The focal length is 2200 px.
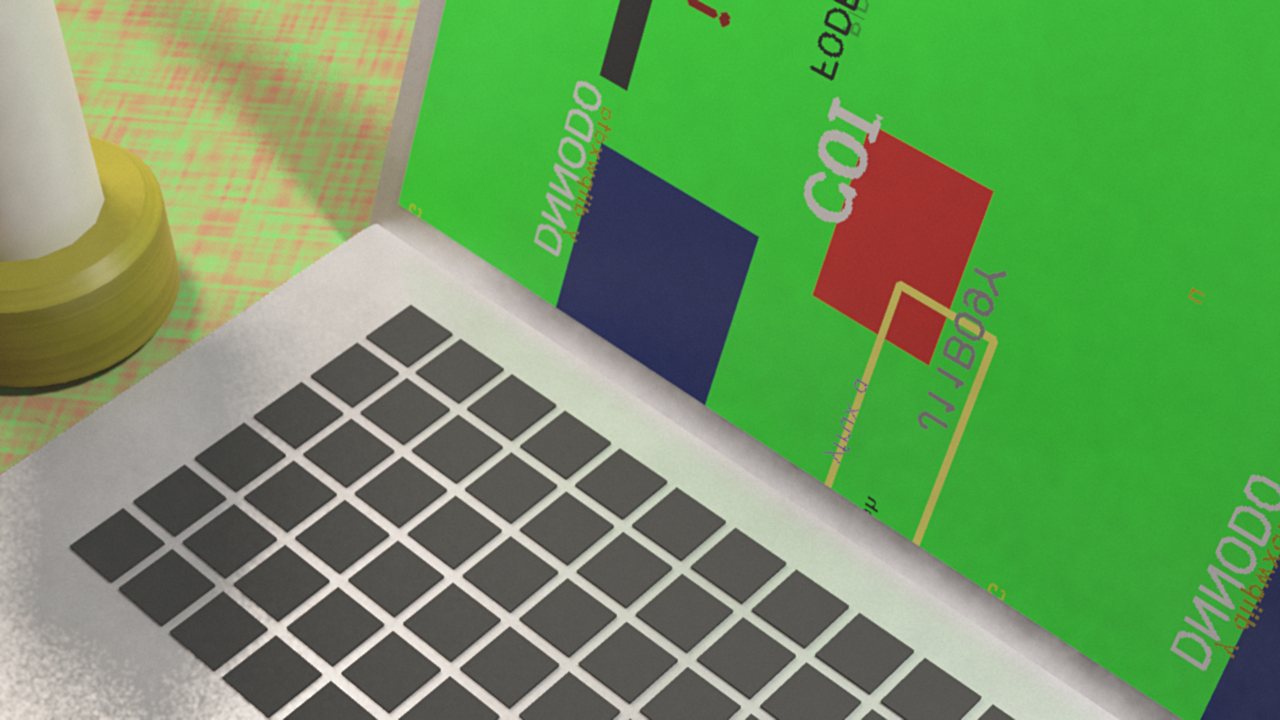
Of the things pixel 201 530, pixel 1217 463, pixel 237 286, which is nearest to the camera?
pixel 1217 463

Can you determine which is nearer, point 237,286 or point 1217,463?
point 1217,463

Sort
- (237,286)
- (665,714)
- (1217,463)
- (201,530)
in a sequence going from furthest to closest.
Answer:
(237,286), (201,530), (665,714), (1217,463)

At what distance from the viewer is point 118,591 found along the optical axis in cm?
51.7

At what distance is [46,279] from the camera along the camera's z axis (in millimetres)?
558

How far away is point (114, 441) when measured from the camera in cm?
55.0

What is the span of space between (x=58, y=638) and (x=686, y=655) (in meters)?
0.145

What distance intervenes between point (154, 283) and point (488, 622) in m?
0.143

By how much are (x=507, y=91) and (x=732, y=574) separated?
5.49 inches

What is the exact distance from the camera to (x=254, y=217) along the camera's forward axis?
626mm

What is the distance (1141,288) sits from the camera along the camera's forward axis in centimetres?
46.0

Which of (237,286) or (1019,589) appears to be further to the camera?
(237,286)

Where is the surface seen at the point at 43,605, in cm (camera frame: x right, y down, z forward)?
(-13.9, 5.7, 51.4)

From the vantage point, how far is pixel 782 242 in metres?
0.517

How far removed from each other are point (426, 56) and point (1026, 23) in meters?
0.180

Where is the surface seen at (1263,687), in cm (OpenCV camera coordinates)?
(13.1, 6.9, 46.2)

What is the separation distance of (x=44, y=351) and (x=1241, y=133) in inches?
12.00

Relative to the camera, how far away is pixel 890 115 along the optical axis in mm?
491

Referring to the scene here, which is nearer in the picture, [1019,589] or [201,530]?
[1019,589]

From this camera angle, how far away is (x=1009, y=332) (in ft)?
1.585

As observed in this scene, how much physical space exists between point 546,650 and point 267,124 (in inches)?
8.77

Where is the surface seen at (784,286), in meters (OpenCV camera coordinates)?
(0.034, -0.017, 0.520)

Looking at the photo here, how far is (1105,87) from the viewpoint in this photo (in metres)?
0.456
